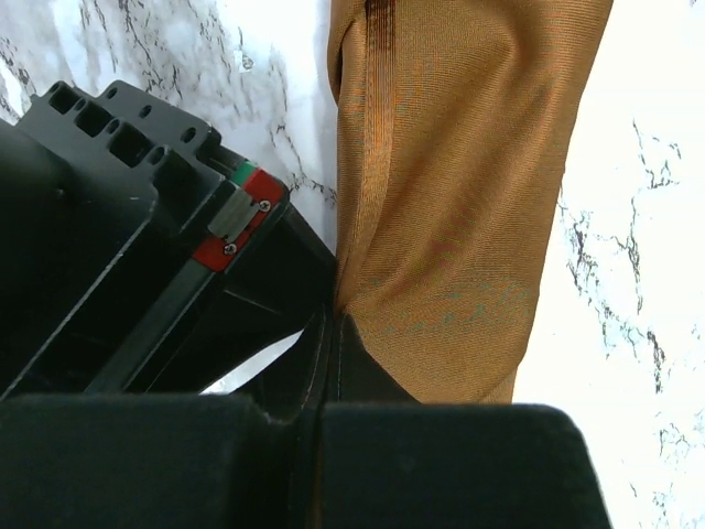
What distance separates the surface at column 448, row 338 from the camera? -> Approximately 16.7 centimetres.
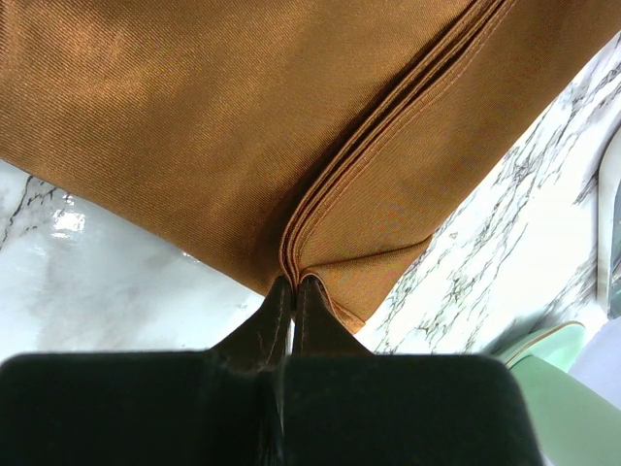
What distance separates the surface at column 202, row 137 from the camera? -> Approximately 11.5 centimetres.
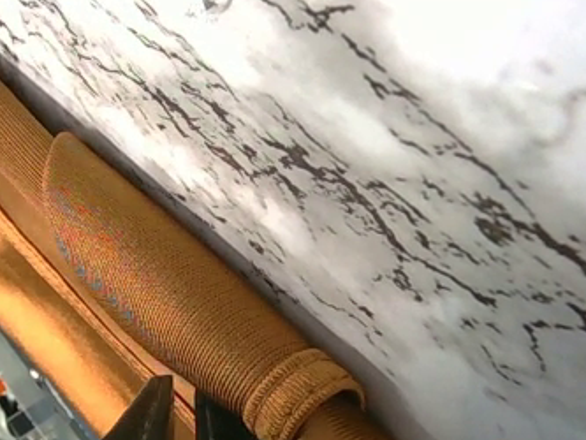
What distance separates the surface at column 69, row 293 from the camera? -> Approximately 18.9 centimetres.
